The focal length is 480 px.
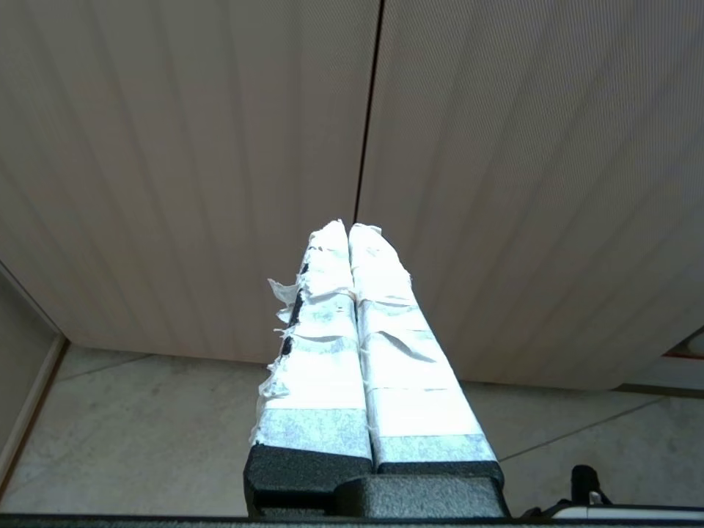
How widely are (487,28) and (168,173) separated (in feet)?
0.92

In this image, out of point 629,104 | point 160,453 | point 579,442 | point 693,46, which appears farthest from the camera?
point 579,442

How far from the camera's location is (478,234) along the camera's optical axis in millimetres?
476

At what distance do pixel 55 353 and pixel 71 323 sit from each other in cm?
12.4

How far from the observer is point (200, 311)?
2.045 feet

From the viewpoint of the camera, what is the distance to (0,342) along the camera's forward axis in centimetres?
62.5

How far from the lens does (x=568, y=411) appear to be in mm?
799

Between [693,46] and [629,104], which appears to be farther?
[629,104]

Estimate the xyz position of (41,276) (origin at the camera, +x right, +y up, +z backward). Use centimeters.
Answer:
(-39.4, -1.5, -57.1)

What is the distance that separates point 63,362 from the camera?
76.8 cm

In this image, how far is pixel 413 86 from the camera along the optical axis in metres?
0.35

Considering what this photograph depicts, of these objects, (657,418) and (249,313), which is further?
(657,418)

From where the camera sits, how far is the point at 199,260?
20.80 inches

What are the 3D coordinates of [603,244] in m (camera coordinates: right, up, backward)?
(0.240, 0.018, -0.483)

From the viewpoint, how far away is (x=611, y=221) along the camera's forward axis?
45.7 centimetres

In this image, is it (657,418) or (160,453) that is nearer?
(160,453)

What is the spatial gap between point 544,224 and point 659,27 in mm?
183

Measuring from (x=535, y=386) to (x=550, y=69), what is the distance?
2.011ft

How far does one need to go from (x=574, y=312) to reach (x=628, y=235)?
144 mm

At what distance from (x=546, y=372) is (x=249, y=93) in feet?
1.94

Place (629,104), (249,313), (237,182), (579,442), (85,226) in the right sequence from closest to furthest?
1. (629,104)
2. (237,182)
3. (85,226)
4. (249,313)
5. (579,442)

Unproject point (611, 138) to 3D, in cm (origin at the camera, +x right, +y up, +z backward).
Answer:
(19.5, 9.5, -38.2)

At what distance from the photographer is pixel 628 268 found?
1.679 feet
